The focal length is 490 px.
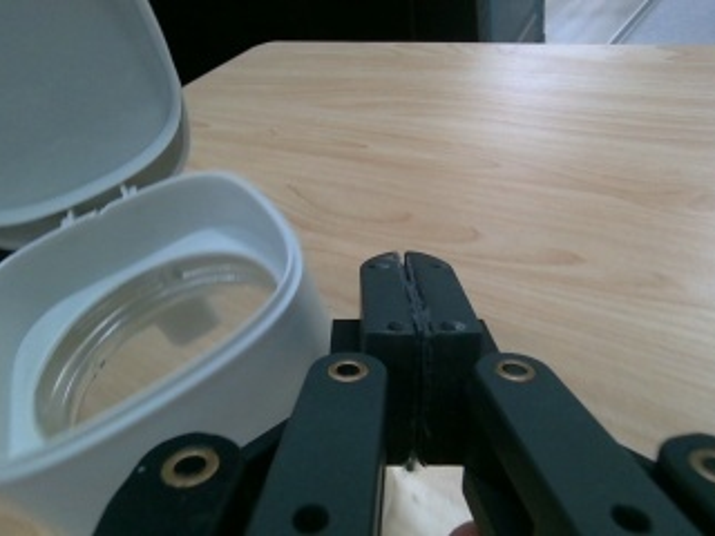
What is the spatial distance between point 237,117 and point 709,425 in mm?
405

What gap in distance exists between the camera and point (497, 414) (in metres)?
0.064

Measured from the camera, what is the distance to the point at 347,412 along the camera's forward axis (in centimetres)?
6.3

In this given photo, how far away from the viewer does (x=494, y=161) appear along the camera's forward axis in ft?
0.955

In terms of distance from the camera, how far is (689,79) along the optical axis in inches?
12.19

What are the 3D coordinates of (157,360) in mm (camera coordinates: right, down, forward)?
(-95, 44, 232)

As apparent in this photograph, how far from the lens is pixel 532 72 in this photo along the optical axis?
0.369 m

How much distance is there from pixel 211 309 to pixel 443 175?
6.09 inches

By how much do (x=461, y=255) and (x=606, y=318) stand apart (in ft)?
0.234

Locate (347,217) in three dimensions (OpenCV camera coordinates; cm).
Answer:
(-0.6, -2.9, 28.3)

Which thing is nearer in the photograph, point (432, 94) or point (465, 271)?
point (465, 271)

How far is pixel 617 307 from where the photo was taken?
19.3 centimetres

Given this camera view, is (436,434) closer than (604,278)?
Yes

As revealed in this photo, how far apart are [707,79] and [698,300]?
0.200 m

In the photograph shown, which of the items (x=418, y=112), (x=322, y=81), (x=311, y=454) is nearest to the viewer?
(x=311, y=454)

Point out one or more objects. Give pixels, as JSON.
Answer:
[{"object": "raised lid", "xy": [14, 101]}]

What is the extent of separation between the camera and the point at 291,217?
0.297 m

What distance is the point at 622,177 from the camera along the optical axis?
0.829 feet
